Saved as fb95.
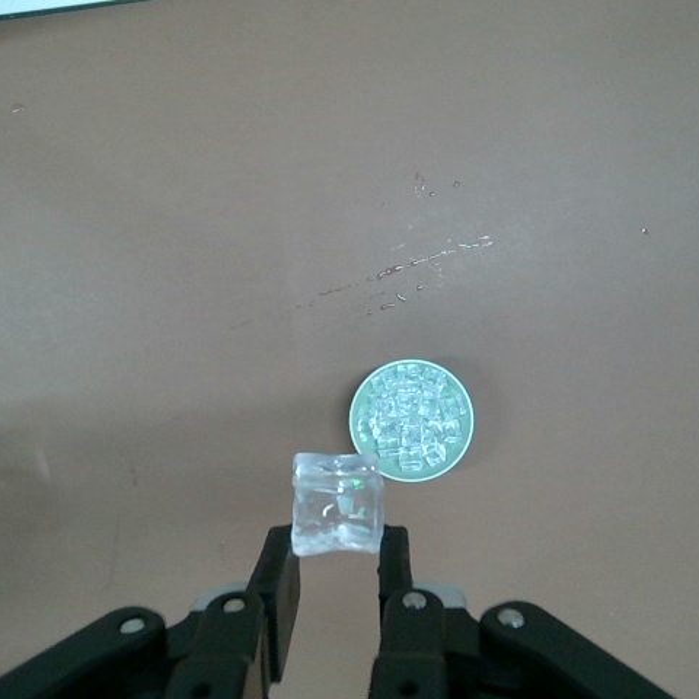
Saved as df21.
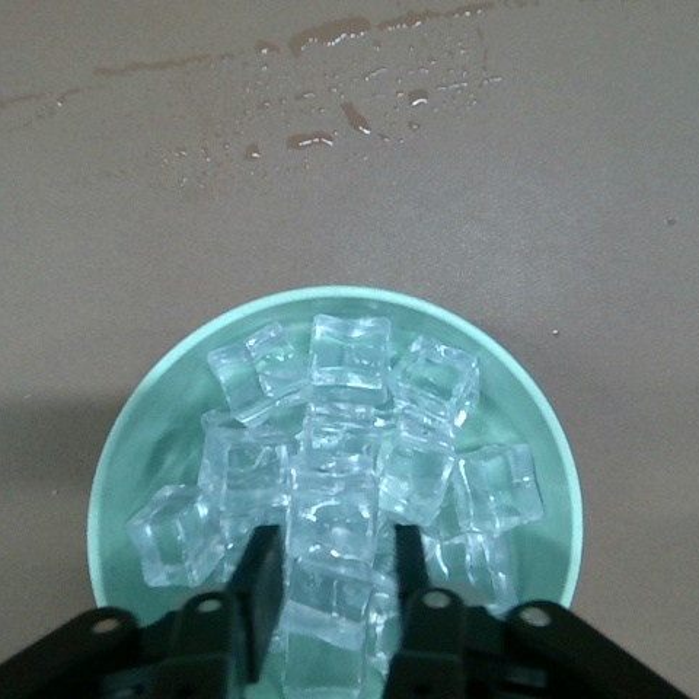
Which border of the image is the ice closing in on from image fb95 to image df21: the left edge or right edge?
left edge
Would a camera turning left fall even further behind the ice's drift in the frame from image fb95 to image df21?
no
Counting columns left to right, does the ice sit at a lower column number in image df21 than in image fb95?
yes
